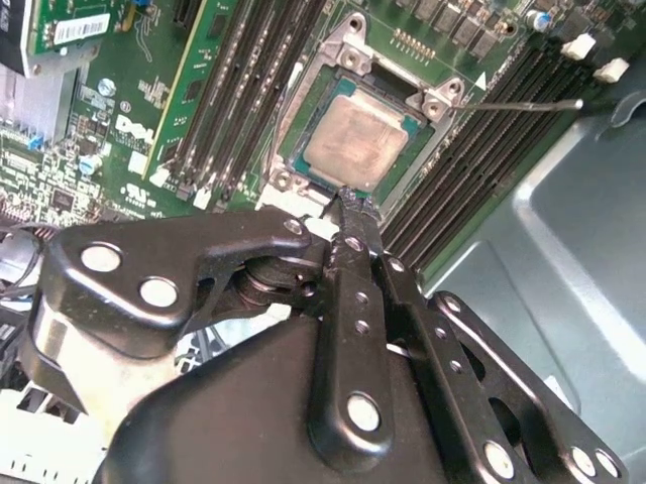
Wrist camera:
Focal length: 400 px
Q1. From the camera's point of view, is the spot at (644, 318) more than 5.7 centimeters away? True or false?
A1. True

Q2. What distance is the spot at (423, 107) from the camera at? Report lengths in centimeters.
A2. I'd say 19.2 centimeters.

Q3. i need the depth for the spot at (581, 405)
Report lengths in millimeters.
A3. 140 millimeters, roughly.

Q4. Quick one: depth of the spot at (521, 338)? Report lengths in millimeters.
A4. Roughly 177 millimeters.

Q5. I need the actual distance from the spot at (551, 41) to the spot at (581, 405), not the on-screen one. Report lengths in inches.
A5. ~5.7 inches

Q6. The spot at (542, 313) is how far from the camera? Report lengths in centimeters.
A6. I'd estimate 17.2 centimeters.

